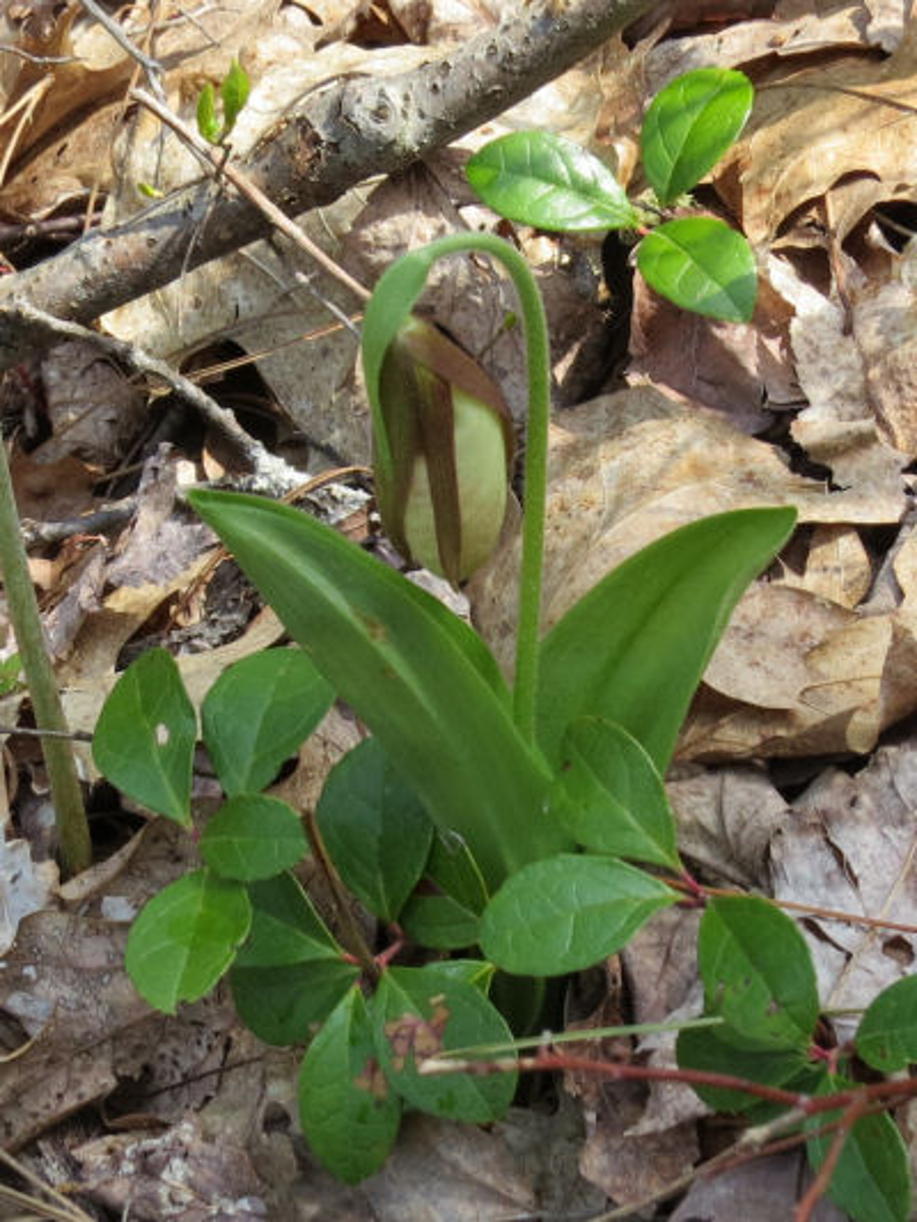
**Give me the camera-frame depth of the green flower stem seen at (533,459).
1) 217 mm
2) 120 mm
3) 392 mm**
3) 392 mm

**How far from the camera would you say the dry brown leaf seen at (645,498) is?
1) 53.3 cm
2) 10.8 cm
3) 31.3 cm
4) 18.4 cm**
1) 53.3 cm

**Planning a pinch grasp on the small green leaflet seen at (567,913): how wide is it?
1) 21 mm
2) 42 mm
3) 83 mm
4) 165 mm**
1) 21 mm

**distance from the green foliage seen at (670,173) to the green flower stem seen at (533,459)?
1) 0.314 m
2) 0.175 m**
2) 0.175 m

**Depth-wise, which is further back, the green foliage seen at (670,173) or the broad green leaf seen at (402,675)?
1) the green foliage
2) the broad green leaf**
1) the green foliage

